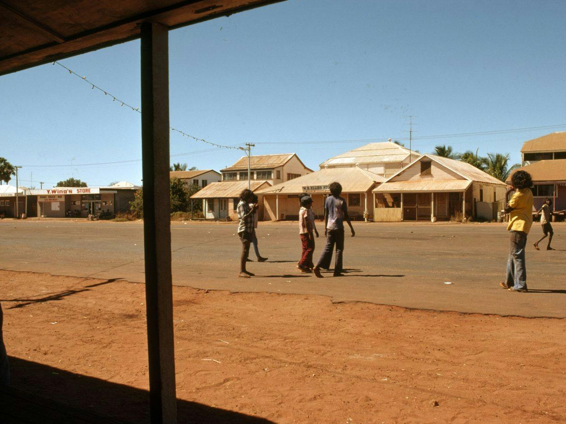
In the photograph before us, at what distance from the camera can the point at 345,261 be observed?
12.2 metres

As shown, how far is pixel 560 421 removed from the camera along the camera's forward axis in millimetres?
3174

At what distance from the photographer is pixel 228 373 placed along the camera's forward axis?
437 centimetres

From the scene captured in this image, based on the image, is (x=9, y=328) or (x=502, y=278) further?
(x=502, y=278)

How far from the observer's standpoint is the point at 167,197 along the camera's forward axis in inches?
114

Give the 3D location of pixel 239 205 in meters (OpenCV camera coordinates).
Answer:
(-0.91, -0.14, 10.10)

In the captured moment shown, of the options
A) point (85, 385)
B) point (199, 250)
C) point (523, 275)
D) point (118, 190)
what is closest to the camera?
point (85, 385)

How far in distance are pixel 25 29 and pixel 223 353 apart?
3.36 m

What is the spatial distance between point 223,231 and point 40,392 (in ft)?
82.3

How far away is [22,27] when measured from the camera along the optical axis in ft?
10.8

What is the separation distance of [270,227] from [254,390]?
2927 centimetres

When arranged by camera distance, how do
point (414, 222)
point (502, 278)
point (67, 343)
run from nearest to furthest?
point (67, 343) → point (502, 278) → point (414, 222)

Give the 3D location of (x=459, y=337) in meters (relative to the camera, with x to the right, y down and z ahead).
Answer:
(1.91, 1.36, 5.08)

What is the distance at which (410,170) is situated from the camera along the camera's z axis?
41483 mm

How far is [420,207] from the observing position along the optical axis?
1551 inches

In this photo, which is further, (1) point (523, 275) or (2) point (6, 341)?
(1) point (523, 275)

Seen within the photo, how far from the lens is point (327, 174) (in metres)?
47.4

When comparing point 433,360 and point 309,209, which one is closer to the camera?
point 433,360

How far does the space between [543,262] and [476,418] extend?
8994mm

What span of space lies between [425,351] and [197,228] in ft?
96.2

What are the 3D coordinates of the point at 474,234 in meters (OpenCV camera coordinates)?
(8.69, 1.03, 21.33)

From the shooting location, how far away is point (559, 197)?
3677cm

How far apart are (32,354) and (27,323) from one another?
1503 millimetres
